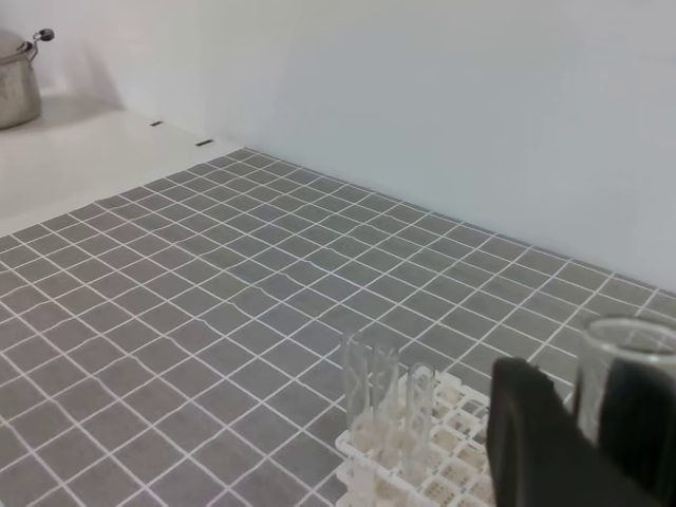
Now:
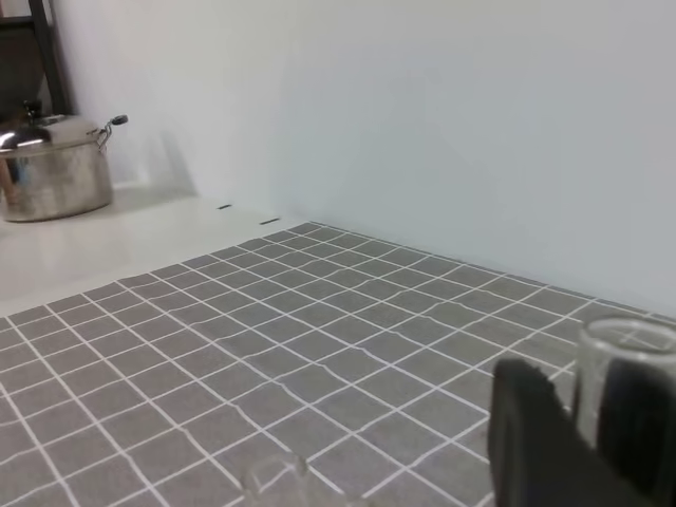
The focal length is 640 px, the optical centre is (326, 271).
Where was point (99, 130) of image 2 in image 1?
[27, 44]
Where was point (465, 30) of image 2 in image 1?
[379, 17]
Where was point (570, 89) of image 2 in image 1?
[453, 76]
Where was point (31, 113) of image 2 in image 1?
out of view
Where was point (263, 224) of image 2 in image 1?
[198, 146]
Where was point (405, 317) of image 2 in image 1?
[334, 236]
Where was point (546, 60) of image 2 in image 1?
[437, 53]
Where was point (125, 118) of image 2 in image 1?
[52, 34]
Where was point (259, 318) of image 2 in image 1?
[226, 237]
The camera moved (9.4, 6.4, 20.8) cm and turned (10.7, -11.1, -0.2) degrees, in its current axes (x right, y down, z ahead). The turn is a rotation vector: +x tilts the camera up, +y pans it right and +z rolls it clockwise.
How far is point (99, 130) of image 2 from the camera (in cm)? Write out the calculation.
Match in image 1: (27, 44)
Lens distortion: small
Corrected for the turn = (27, 44) rotated by (-10.7, 11.1, 0.2) degrees = (177, 181)
Disparity in x = 177 - 99 = 78 px
Pixels from centre = 177 - 326 = -149 px
Depth = (focal length * move right - pixels from centre * move ahead) / disparity = (640 * 9.4 - (-149) * 20.8) / 78 = (6016 - (-3099.2)) / 78 = 9115.2 / 78 = 116.9 cm
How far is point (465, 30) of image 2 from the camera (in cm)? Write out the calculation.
Match in image 1: (379, 17)
Lens distortion: small
Corrected for the turn = (379, 17) rotated by (-10.7, 11.1, 0.2) degrees = (502, 142)
Disparity in y = 142 - 30 = 112 px
Pixels from centre = 142 - 271 = -129 px
Depth = (focal length * move down - pixels from centre * move ahead) / disparity = (640 * 6.4 - (-129) * 20.8) / 112 = (4096 - (-2683.2)) / 112 = 6779.2 / 112 = 60.5 cm
